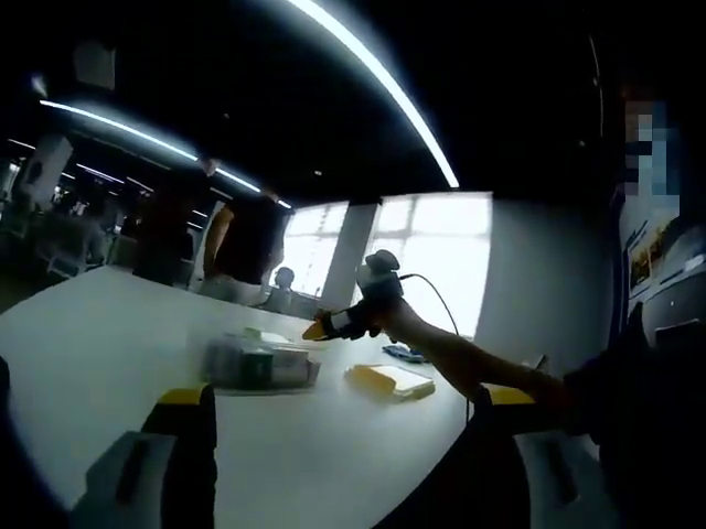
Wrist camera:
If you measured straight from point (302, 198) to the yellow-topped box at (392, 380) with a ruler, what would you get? approximately 5026 millimetres
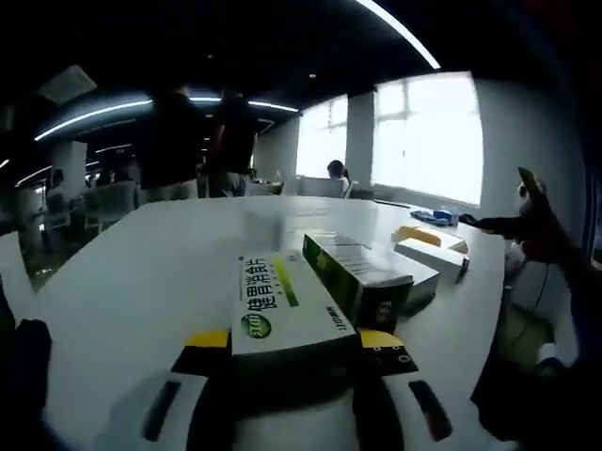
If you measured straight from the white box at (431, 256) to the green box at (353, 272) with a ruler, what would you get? approximately 212 millimetres
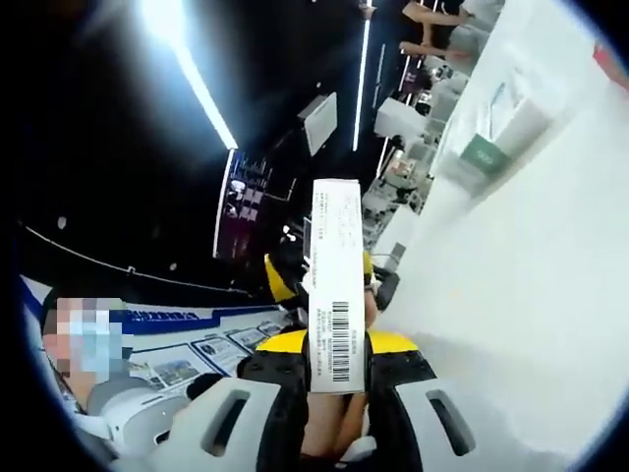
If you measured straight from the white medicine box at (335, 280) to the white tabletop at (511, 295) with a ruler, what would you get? approximately 129 millimetres
